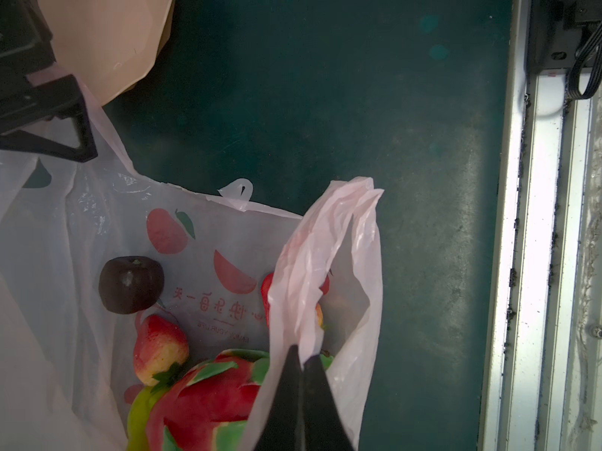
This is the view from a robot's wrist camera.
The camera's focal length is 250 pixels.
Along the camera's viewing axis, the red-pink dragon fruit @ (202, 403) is 195 mm out.
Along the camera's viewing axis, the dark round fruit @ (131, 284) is 255 mm out.
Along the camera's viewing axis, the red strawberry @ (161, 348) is 248 mm out.
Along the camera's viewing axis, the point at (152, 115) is 301 mm out.
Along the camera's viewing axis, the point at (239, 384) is 199 mm out.
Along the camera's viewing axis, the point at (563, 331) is 222 mm out.
